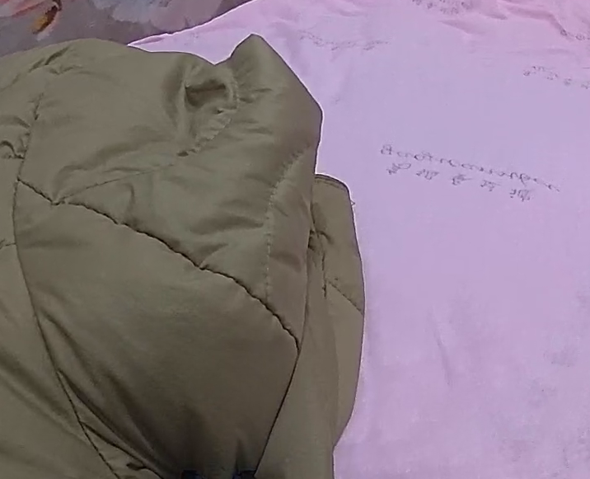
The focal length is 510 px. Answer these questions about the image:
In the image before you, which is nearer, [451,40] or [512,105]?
[512,105]

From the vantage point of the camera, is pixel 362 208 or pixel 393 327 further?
pixel 362 208

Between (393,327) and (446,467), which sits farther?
(393,327)

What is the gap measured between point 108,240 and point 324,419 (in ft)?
0.227

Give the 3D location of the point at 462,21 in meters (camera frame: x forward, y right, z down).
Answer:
(0.547, 0.202, -0.267)

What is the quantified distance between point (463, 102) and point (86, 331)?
12.38 inches

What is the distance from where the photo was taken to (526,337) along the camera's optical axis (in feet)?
0.524

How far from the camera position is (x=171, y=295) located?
0.108m

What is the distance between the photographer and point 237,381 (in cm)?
11.0

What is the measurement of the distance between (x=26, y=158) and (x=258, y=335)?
0.090m

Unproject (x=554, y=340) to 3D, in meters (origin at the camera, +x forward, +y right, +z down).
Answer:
(0.157, 0.090, 0.029)

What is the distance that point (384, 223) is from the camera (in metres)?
0.227

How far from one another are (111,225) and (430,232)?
142mm

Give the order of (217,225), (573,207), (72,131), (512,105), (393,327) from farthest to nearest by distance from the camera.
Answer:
1. (512,105)
2. (573,207)
3. (393,327)
4. (72,131)
5. (217,225)

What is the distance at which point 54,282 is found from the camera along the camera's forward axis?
11.0 centimetres

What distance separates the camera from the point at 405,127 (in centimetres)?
31.3

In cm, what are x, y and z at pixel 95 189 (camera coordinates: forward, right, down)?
(12.6, -5.1, -1.5)

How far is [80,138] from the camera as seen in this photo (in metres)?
0.140

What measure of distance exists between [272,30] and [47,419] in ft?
1.745

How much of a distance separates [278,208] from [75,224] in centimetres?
5.1

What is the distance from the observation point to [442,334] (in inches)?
6.56

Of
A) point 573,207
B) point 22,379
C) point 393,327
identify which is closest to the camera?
point 22,379

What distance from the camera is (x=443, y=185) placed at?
24.9cm
